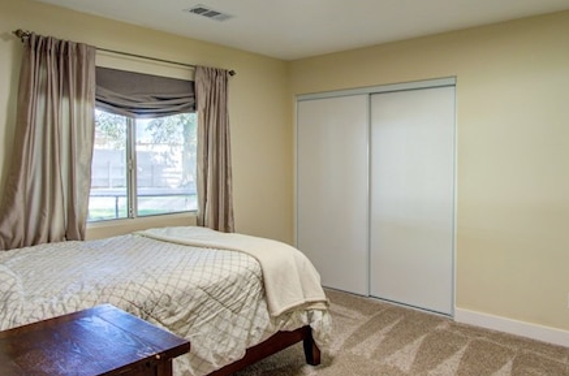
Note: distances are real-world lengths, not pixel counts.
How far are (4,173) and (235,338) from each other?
187cm

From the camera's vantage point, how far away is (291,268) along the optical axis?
261 centimetres

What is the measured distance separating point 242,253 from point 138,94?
1725 mm

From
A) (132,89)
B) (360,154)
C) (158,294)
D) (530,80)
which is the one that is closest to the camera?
(158,294)

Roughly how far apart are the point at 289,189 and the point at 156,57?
1.94 metres

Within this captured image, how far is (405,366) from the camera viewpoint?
269 cm

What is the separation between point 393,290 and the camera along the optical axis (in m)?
3.90

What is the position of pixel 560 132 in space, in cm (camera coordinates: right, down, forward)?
(195, -40, 282)

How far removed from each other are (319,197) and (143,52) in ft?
7.07

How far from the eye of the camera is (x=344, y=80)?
13.5 ft

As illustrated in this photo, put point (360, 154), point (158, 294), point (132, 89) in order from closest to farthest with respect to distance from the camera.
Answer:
point (158, 294) < point (132, 89) < point (360, 154)

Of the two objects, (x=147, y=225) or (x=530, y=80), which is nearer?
(x=530, y=80)

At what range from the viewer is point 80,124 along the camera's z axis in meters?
3.13

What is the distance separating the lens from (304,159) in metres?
4.60

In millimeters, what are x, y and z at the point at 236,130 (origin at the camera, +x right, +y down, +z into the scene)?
(-455, -562, 4173)

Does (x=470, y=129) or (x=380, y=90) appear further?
(x=380, y=90)

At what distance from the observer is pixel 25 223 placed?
2.94m

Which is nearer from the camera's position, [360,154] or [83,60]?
[83,60]

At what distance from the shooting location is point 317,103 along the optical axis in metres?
4.43

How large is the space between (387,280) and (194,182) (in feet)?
6.55

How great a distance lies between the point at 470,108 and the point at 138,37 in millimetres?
2717

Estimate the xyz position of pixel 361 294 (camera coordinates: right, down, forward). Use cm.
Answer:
(76, 104, 416)

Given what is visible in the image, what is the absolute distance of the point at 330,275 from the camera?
4.44m
